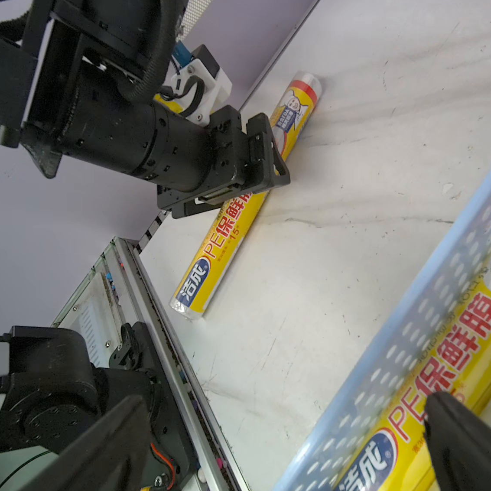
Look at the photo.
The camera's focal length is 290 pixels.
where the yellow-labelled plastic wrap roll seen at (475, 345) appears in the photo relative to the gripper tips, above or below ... above
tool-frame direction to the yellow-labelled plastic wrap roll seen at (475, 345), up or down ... down
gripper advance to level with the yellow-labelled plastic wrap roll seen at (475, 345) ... 6.1 cm
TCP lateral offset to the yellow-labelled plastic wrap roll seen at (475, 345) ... right 10.7 cm
